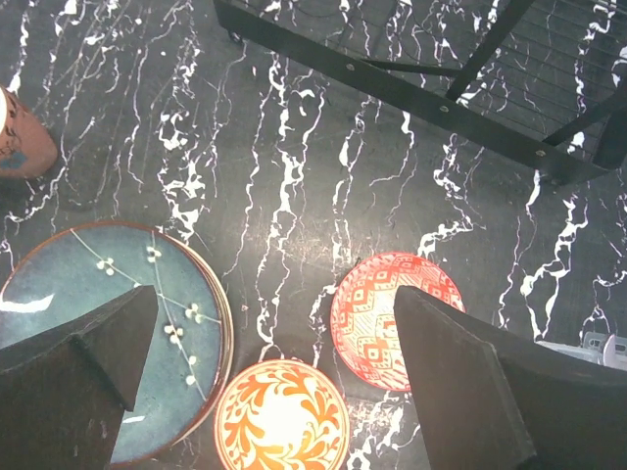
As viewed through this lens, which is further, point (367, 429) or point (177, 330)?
point (367, 429)

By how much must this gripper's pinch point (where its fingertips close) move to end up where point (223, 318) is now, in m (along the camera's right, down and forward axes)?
(-0.060, 0.055, 0.221)

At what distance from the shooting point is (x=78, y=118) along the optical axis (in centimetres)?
44.0

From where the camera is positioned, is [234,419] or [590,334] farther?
[590,334]

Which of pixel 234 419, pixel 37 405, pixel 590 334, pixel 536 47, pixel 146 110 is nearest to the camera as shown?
pixel 37 405

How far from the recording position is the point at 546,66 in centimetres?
47.3

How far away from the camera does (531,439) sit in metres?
0.072

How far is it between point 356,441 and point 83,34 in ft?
1.701

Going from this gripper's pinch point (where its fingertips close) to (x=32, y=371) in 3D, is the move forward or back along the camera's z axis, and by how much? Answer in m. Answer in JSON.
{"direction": "back", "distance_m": 0.076}

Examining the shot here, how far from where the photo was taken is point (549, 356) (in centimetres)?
8.5

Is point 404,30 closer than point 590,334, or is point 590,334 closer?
point 590,334

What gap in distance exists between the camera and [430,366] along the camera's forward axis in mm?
116

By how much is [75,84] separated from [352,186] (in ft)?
1.052

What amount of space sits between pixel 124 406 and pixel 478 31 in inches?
19.88

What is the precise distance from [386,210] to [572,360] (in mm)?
364

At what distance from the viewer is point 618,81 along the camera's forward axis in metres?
0.475

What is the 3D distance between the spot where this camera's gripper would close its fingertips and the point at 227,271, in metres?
0.288

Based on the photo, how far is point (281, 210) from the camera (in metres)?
0.438

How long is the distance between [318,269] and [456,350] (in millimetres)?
333

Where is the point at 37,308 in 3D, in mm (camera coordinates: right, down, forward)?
(-254, 68, 369)

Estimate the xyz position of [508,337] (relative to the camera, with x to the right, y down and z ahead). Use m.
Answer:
(0.043, 0.023, 0.098)

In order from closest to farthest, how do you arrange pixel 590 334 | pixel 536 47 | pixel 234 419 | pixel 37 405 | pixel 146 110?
1. pixel 37 405
2. pixel 234 419
3. pixel 590 334
4. pixel 146 110
5. pixel 536 47

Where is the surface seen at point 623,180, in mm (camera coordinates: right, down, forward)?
(317, -56, 460)

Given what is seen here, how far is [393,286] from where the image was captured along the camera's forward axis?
1.339 feet

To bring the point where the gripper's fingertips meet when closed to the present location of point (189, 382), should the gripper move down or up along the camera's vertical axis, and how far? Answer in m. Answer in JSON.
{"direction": "down", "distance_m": 0.111}

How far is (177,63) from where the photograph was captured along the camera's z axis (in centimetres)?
45.3

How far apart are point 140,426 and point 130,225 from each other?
0.177 m
